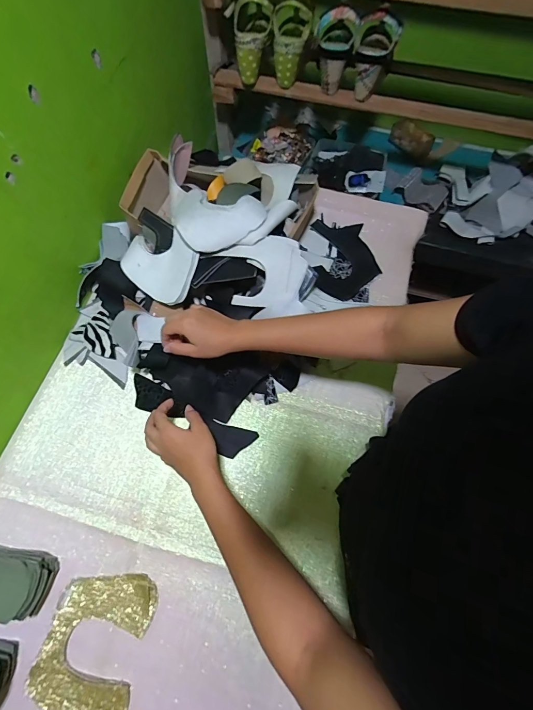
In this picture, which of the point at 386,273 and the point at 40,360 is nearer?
the point at 40,360

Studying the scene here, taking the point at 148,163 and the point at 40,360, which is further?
the point at 148,163

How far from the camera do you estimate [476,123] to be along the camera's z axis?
747 millimetres

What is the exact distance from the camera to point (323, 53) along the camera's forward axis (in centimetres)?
67.7

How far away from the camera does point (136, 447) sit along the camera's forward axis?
57.4 cm

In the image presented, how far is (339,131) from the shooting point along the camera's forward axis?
106.8 centimetres

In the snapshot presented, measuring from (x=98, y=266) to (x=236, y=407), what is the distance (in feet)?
1.167

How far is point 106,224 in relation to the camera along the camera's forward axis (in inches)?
25.14

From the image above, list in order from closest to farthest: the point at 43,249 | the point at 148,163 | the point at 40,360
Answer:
the point at 43,249
the point at 40,360
the point at 148,163

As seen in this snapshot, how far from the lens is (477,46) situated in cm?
77.3

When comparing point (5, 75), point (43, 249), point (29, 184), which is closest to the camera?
point (5, 75)

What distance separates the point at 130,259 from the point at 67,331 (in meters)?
0.193

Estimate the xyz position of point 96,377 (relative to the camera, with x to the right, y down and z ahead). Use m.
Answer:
(-0.306, 0.039, 0.611)

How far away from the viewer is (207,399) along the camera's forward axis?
58.4 cm

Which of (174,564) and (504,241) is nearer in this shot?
(174,564)

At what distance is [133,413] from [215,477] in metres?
0.244

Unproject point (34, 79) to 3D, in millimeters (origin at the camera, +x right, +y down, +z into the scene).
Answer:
(-310, -368, 429)

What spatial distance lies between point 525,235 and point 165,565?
1.113 m

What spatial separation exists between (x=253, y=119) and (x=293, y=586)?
1166mm

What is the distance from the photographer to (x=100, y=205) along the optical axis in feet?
2.107

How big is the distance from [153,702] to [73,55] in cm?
91.2

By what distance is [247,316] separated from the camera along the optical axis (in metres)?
0.575

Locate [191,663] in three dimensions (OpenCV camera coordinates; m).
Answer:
(-0.102, 0.418, 0.484)
